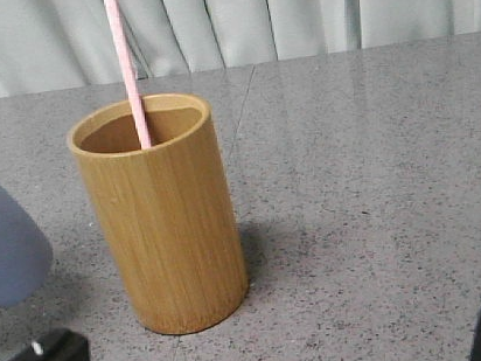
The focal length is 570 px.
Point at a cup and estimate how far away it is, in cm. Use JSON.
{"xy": [160, 198], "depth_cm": 30.9}
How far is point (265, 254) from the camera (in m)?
0.421
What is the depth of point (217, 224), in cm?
34.0
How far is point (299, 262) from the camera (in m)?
0.407
